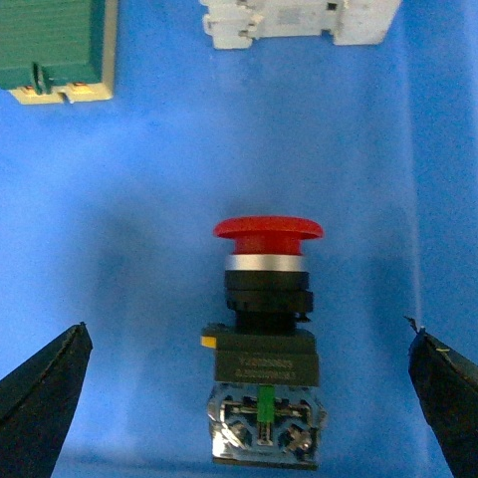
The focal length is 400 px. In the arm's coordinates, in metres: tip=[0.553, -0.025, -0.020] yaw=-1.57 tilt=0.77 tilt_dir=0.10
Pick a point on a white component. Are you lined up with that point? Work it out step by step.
White component: pixel (295, 19)
Where the gripper would land if lowered straight down: (242, 331)
Error right in the picture ≈ 0.023 m
Error up in the picture ≈ 0.134 m
Picture right, in the arm's axes = (cos(yaw), sin(yaw)) = (cos(-1.57), sin(-1.57)) = (0.001, -1.000)
Picture up, in the arm's axes = (-sin(yaw), cos(yaw)) = (1.000, 0.001)
Move = error right × picture right + error up × picture up = 0.023 × (0.001, -1.000) + 0.134 × (1.000, 0.001) = (0.134, -0.023) m
Goal = tip + move = (0.553, -0.025) + (0.134, -0.023) = (0.687, -0.048) m
Distance to move = √(0.134² + (-0.023)²) = 0.136 m
Lined up (within 0.02 m)? 0.136 ≥ 0.02, so no
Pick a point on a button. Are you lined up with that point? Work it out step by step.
Button: pixel (264, 358)
Where the gripper would land if lowered straight down: (242, 331)
Error right in the picture ≈ 0.007 m
Error up in the picture ≈ -0.008 m
Picture right, in the arm's axes = (cos(yaw), sin(yaw)) = (cos(-1.57), sin(-1.57)) = (0.001, -1.000)
Picture up, in the arm's axes = (-sin(yaw), cos(yaw)) = (1.000, 0.001)
Move = error right × picture right + error up × picture up = 0.007 × (0.001, -1.000) + (-0.008) × (1.000, 0.001) = (-0.008, -0.007) m
Goal = tip + move = (0.553, -0.025) + (-0.008, -0.007) = (0.545, -0.032) m
Distance to move = √((-0.008)² + (-0.007)²) = 0.011 m
Lined up (within 0.02 m)? 0.011 < 0.02, so yes
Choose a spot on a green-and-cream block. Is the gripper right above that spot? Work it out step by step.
Green-and-cream block: pixel (51, 50)
Where the gripper would land if lowered straight down: (242, 331)
Error right in the picture ≈ -0.078 m
Error up in the picture ≈ 0.110 m
Picture right, in the arm's axes = (cos(yaw), sin(yaw)) = (cos(-1.57), sin(-1.57)) = (0.001, -1.000)
Picture up, in the arm's axes = (-sin(yaw), cos(yaw)) = (1.000, 0.001)
Move = error right × picture right + error up × picture up = -0.078 × (0.001, -1.000) + 0.110 × (1.000, 0.001) = (0.110, 0.078) m
Goal = tip + move = (0.553, -0.025) + (0.110, 0.078) = (0.663, 0.053) m
Distance to move = √(0.110² + 0.078²) = 0.135 m
Lined up (within 0.02 m)? 0.135 ≥ 0.02, so no
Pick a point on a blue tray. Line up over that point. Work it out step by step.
Blue tray: pixel (90, 249)
Where the gripper would land if lowered straight down: (242, 331)
Error right in the picture ≈ -0.067 m
Error up in the picture ≈ 0.035 m
Picture right, in the arm's axes = (cos(yaw), sin(yaw)) = (cos(-1.57), sin(-1.57)) = (0.001, -1.000)
Picture up, in the arm's axes = (-sin(yaw), cos(yaw)) = (1.000, 0.001)
Move = error right × picture right + error up × picture up = -0.067 × (0.001, -1.000) + 0.035 × (1.000, 0.001) = (0.035, 0.067) m
Goal = tip + move = (0.553, -0.025) + (0.035, 0.067) = (0.588, 0.042) m
Distance to move = √(0.035² + 0.067²) = 0.076 m
Already lined up (within 0.02 m)? 0.076 ≥ 0.02, so no
